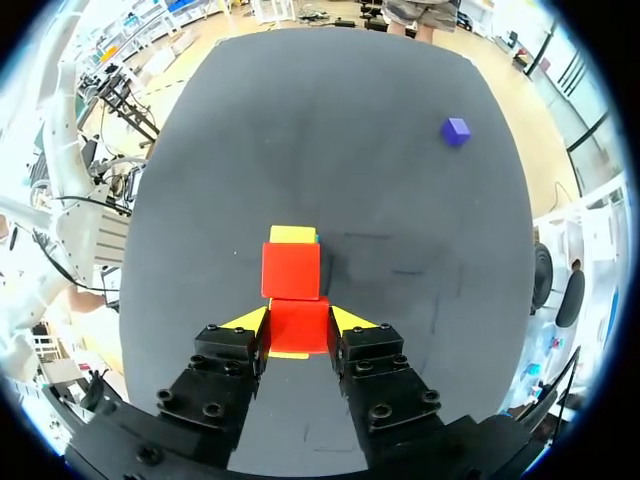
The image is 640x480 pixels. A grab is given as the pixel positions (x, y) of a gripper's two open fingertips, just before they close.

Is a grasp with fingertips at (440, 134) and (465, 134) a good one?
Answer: Yes

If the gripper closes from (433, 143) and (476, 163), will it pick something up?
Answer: No

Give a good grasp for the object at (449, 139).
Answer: [[443, 115], [464, 156]]

